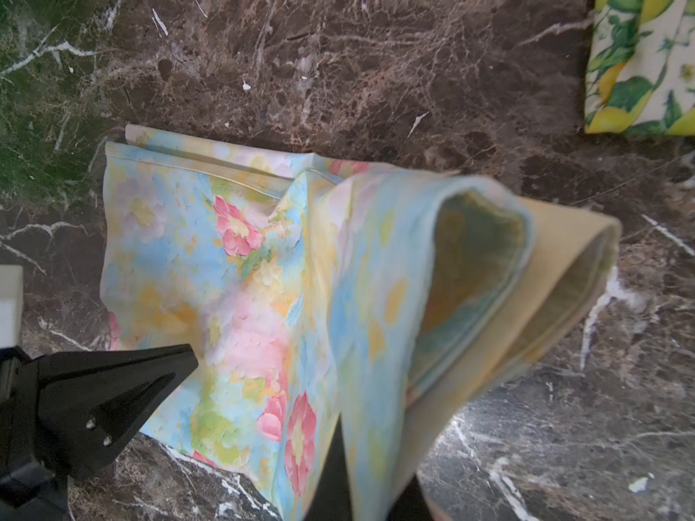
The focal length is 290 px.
How far do you reckon the spot at pixel x=259, y=262 is from the spot at pixel x=235, y=330?
a. 3.3 inches
b. 1.2 inches
c. 5.4 inches
d. 2.0 inches
d.
From the camera, how far is the spot at pixel x=115, y=269?
a. 18.7 inches
b. 11.7 inches
c. 30.0 inches
b.
i need the depth for the spot at pixel x=147, y=193
a. 10.7 inches
b. 6.0 inches
a.
Depth to the spot at pixel x=199, y=63, please.
a. 4.9 inches
b. 2.5 inches
c. 9.6 inches
c.
